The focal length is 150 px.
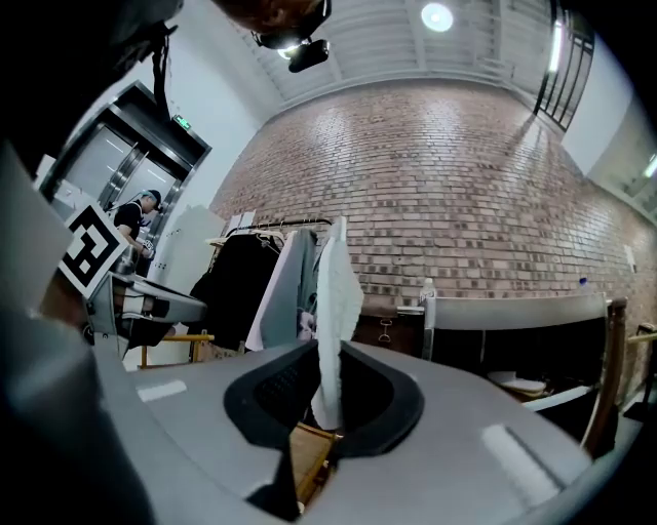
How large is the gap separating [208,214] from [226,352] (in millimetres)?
1470

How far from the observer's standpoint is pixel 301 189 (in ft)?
4.599

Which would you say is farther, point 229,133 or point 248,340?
point 229,133

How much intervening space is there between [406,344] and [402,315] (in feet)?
0.267

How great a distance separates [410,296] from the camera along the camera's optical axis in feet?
2.559

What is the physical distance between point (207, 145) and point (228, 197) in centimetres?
137.3

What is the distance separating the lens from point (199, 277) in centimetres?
142.0

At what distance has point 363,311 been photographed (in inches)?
16.41

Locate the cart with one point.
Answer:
(514, 309)

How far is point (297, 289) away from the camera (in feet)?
1.762

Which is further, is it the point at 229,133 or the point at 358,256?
the point at 229,133

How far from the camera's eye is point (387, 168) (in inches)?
44.76

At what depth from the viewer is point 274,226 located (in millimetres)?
1010

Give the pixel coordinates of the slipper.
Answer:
(335, 303)

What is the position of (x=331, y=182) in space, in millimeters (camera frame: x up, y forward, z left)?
(721, 1296, -9)

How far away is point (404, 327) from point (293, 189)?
1.520 metres

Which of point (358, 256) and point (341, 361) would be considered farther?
point (358, 256)

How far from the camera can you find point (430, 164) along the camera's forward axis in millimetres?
1010

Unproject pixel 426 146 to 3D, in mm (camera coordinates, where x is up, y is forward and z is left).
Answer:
(1071, 1089, -886)
